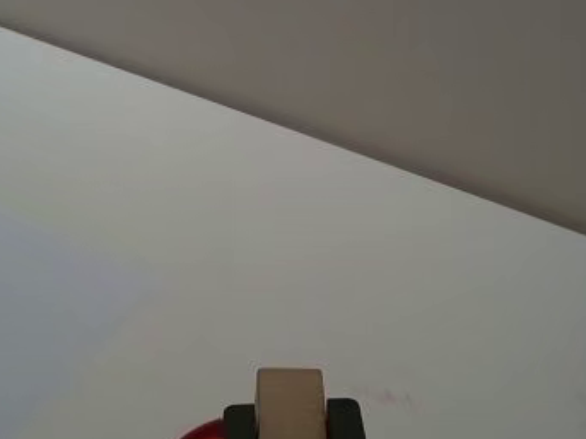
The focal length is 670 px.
<question>How much depth separates the spot at pixel <86, 426> from the spot at pixel <132, 175>? No need to be exact.</question>
<answer>The front-to-back separation from the spot at pixel <86, 426> back to the spot at pixel <132, 175> is 0.11 metres.</answer>
<question>How much depth separates the spot at pixel <76, 400> from the spot at pixel <421, 364>? No need to be exact.</question>
<answer>The front-to-back separation from the spot at pixel <76, 400> back to the spot at pixel <421, 364> is 0.04 metres.</answer>
<question>How much depth separates the spot at pixel <492, 419> from the spot at pixel <181, 12>? No need to be exact.</question>
<answer>The front-to-back separation from the spot at pixel <492, 419> back to the spot at pixel <181, 12> is 0.16 metres.</answer>
<question>How far from the camera would you say the spot at pixel <176, 64> is? No need to be exact.</question>
<answer>Measured from the camera, the spot at pixel <176, 64> is 0.47 metres away.</answer>
